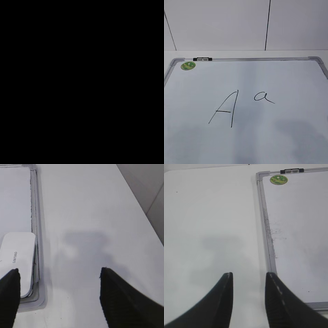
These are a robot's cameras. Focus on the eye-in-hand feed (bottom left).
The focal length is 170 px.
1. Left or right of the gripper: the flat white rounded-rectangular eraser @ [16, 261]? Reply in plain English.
Left, that's it.
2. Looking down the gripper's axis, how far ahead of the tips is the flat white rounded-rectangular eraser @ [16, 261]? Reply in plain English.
Around 17.7 centimetres forward.
